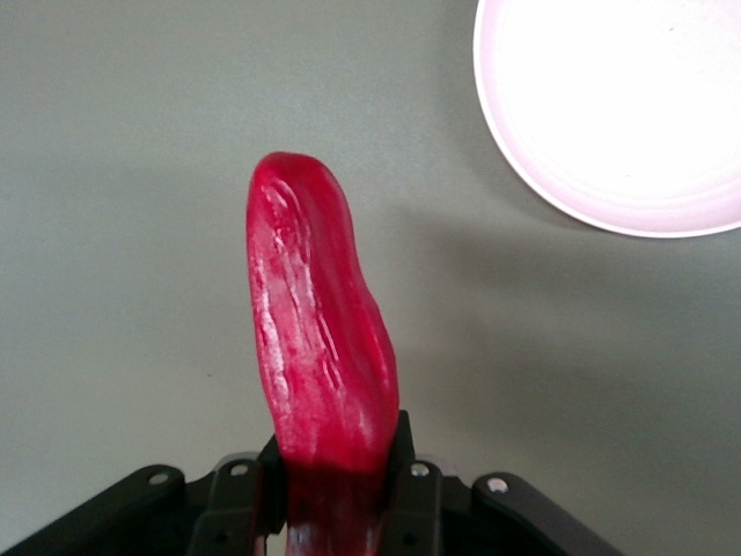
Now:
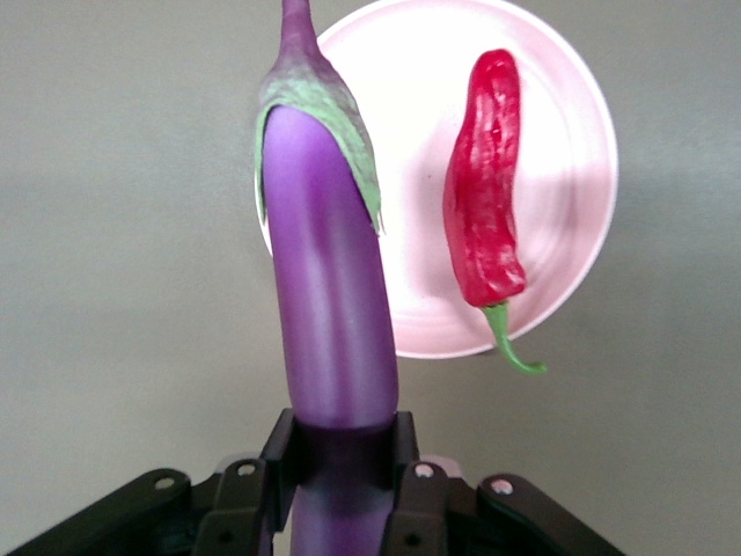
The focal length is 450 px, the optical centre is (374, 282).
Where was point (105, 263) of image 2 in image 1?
[279, 96]
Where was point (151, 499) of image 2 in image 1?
on the gripper
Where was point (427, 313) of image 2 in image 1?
[631, 194]
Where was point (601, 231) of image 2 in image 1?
out of view
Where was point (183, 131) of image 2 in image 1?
out of view
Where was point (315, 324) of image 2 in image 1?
moved
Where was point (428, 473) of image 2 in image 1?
on the gripper
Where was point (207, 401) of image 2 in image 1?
hidden
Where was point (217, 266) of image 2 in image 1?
[398, 114]
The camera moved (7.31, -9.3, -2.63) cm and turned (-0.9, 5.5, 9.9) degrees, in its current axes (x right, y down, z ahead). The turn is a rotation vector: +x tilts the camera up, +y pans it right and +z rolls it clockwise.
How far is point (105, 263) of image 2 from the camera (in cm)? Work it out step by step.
In image 1: (279, 96)
Lens distortion: small
With the camera's turn undone = (279, 96) rotated by (0.9, -5.5, -9.9) degrees = (200, 106)
Parallax in y = 106 - 263 = -157 px
Pixels from centre = 106 - 282 = -176 px
Depth = (focal length · move down - pixels from centre · move ahead) / parallax = (450 · (-9.3) - (-176) · (-2.63)) / (-157) = (-4185 - 462.88) / (-157) = -4647.88 / (-157) = 29.6 cm
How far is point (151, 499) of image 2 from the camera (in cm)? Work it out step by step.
In image 1: it moves with the camera, so can't triangulate
Depth ≈ 10.2 cm
